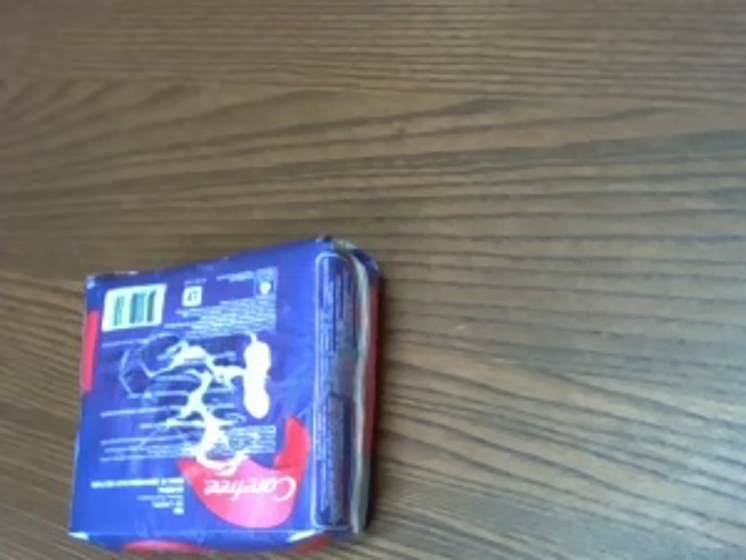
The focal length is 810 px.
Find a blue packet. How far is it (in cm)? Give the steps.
Position in the image: (227, 342)
Endpoints: (218, 547), (231, 256)
Apparent size = √((231 − 218)² + (547 − 256)²) = 291 px
Real size ≈ 11.7 cm
Depth = focal length × real size / apparent size = 810 × 11.7 / 291 = 32.6 cm
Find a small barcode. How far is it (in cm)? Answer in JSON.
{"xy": [135, 304], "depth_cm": 34.7}
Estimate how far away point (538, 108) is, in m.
0.364
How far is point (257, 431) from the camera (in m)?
0.311
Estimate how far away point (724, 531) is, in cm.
30.0
